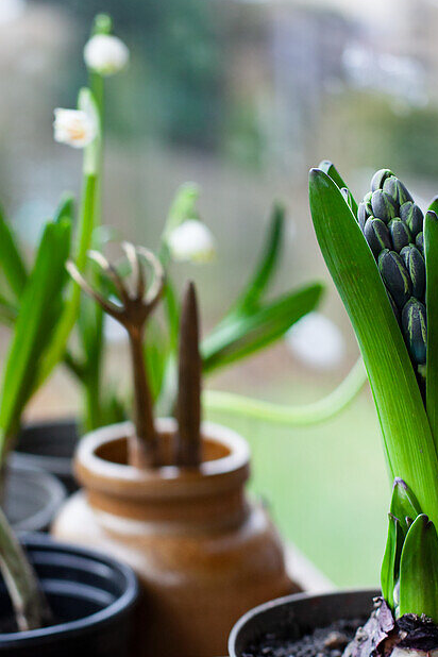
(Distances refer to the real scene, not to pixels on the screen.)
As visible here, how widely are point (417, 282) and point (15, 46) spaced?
39.0 inches

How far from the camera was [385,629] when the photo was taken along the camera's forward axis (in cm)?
49

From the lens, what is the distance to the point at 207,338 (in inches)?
34.4

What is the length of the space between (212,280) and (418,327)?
0.98m

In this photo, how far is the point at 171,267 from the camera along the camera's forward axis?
4.96 ft

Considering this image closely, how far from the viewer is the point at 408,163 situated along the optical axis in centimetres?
155

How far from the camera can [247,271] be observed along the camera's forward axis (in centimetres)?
147

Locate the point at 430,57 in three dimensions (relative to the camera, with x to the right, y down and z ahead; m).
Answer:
(0.28, -0.35, 1.53)

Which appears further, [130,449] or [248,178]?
[248,178]

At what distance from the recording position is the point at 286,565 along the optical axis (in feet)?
2.49

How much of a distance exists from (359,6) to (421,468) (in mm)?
1111

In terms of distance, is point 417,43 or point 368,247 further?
point 417,43

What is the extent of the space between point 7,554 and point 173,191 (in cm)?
87

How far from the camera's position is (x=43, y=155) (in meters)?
1.39

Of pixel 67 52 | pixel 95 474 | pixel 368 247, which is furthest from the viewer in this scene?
pixel 67 52

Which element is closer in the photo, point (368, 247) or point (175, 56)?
point (368, 247)

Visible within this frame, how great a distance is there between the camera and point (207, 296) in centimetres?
142

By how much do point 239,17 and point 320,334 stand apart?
0.41 metres

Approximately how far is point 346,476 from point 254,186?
0.39 meters

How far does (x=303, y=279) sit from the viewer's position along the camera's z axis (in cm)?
151

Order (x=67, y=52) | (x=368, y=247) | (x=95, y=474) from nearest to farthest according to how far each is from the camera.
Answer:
1. (x=368, y=247)
2. (x=95, y=474)
3. (x=67, y=52)

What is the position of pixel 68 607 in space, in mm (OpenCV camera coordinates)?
(-94, 174, 703)

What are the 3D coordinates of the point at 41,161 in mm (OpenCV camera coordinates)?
(-213, -201, 1386)
